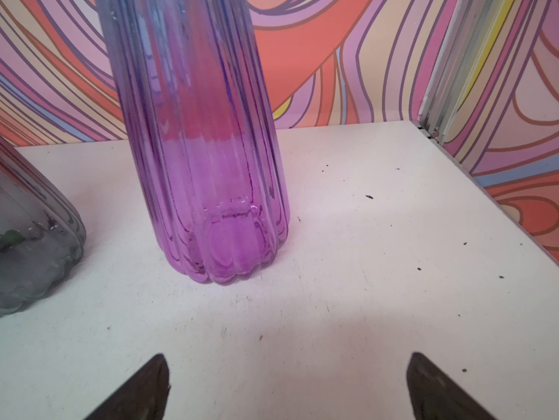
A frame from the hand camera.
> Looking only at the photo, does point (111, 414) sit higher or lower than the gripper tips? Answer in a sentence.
Point (111, 414) is lower in the photo.
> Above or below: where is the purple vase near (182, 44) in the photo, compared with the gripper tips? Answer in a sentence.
The purple vase near (182, 44) appears above the gripper tips in the photo.
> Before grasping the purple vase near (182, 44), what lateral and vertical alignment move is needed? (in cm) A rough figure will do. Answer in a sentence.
You'd go 5 cm left and 10 cm up.
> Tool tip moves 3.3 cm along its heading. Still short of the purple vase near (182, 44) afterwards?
Yes.
